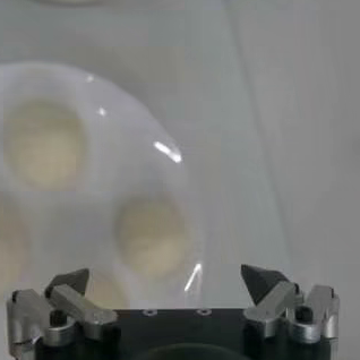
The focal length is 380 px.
Input: What's the straight distance from the point at (109,51) over to the point at (288,226)? Answer in m.
Output: about 0.348 m
Input: I need the actual distance from the point at (85,3) to the point at (267,257), not the on-screen one. Answer in m.
Output: about 0.390 m
Input: In terms of distance from the camera, does the point at (288,226) exceed the point at (85,3)?
Output: yes
Input: What's the range from the camera to the point at (289,124)? Answer in m.
Output: about 0.589 m
Input: Distance of the point at (272,330) from the lens? Answer in m.
Output: about 0.154 m
Input: Tell me the distance from the camera to the point at (74,94). Answer in m.
Output: about 0.368 m
